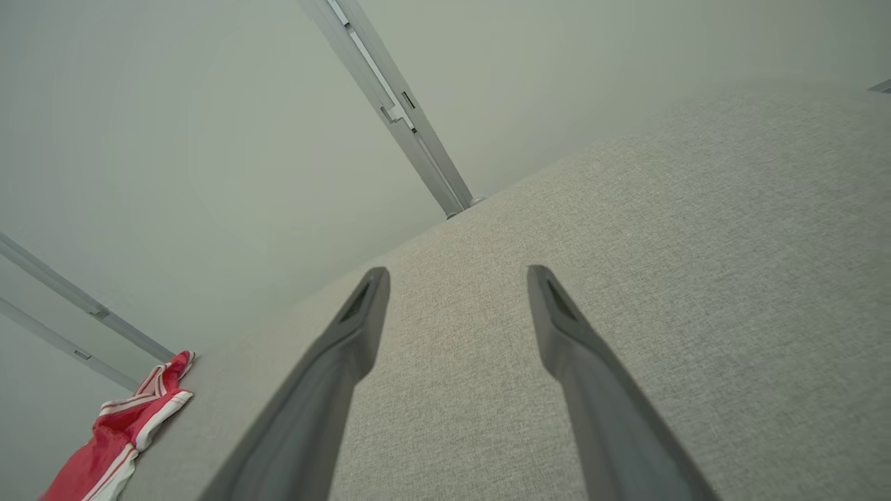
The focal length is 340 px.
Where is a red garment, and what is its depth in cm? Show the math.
Location: (97, 470)
Edge pixels: (100, 412), (147, 446)
Size in the image = √((147 − 100)² + (446 − 412)²) = 58 px
Physical size ≈ 7.3 cm
Distance from the camera = focal length × physical size / size in the image = 340 × 7.3 / 58 = 42.8 cm
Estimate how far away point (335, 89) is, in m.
0.641
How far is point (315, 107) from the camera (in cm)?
65.8
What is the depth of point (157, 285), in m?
0.886
